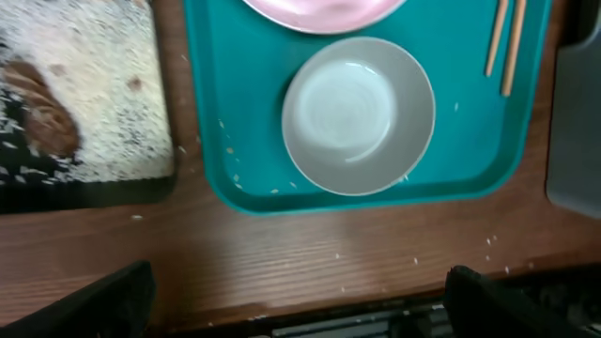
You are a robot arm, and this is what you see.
gap between jaw tips and the round plate seen at (360, 113)?
Answer: around 20.6 cm
